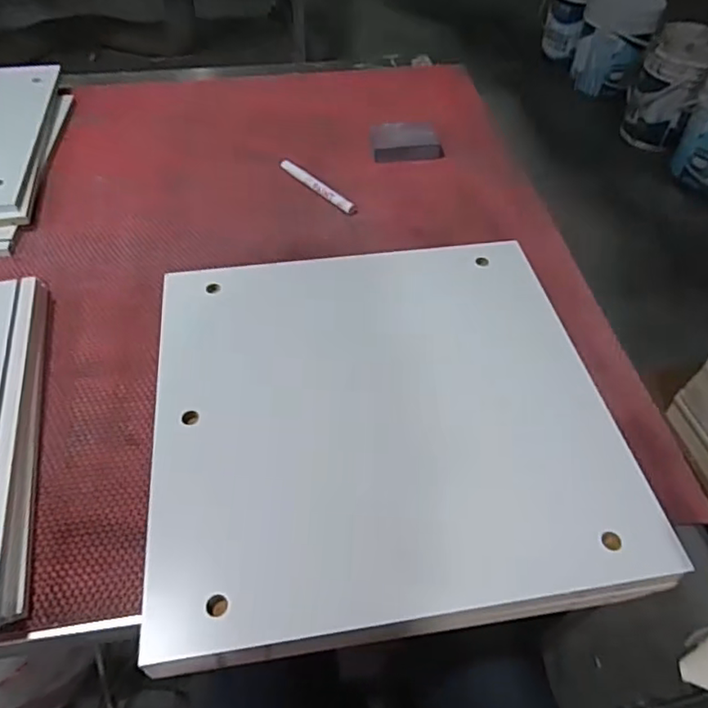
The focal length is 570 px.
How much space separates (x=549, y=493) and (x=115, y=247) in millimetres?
569

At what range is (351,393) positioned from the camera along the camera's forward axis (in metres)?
0.541

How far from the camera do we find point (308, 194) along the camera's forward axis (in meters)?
0.780

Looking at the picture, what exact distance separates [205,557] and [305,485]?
103 mm

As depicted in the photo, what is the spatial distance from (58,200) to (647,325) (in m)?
1.232

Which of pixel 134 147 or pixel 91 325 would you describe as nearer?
pixel 91 325

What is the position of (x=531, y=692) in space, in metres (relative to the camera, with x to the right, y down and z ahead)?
(0.145, 0.275, 0.465)

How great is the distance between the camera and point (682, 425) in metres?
1.168

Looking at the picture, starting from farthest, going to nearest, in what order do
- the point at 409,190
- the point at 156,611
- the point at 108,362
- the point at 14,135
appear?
the point at 14,135
the point at 409,190
the point at 108,362
the point at 156,611

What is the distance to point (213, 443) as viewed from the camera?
48.4 cm

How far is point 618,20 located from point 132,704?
246.3 cm

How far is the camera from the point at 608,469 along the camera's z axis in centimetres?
46.9

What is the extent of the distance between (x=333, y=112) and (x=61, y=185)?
42.9 cm

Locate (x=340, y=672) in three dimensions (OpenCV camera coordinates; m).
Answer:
(-0.019, 0.450, 0.808)

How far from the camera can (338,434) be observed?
0.525 meters

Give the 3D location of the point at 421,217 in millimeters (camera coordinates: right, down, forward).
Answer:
(88, -178, 744)

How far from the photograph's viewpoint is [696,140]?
1.759 meters

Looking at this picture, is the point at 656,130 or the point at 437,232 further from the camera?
the point at 656,130

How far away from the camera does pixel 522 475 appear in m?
0.494

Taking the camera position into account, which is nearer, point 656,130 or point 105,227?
point 105,227

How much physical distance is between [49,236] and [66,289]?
0.105m

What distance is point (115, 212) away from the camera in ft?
2.480

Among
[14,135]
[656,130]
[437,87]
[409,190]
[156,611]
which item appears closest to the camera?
[156,611]
